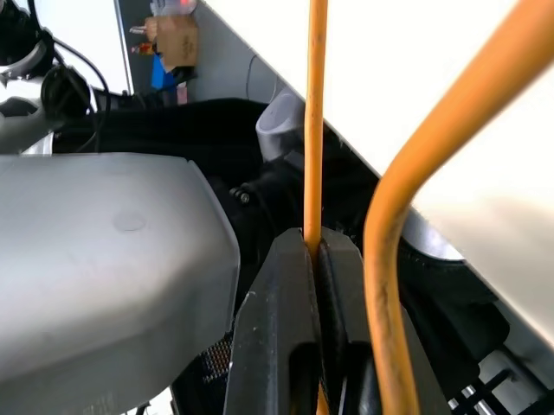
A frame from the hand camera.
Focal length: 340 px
[INFO] the spot at pixel (428,69) camera range: 91 mm
[INFO] excess range of the spot at pixel (281,183) relative to the spot at pixel (76,362): 120 mm
[INFO] the spot at pixel (299,315)/the spot at pixel (290,175) closer to camera: The spot at pixel (299,315)
[INFO] the spot at pixel (158,328) to the spot at pixel (491,193) depth separation: 101 mm
[INFO] straight-line distance the spot at pixel (281,183) to the spot at pixel (491,193): 206 mm
